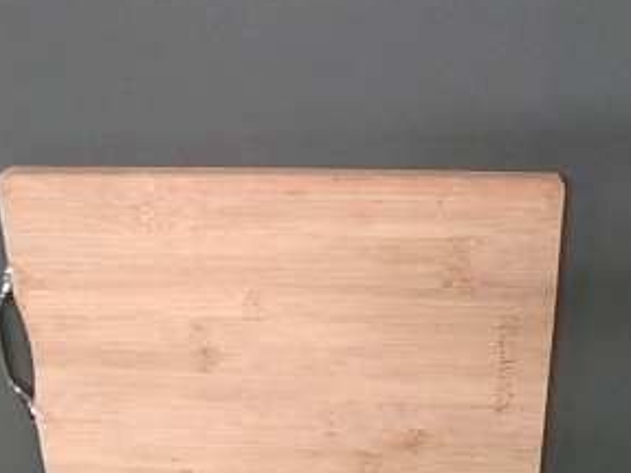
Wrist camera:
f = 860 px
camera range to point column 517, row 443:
0.535 m
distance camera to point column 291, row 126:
0.489 m
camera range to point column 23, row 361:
0.563 m
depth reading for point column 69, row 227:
0.513 m
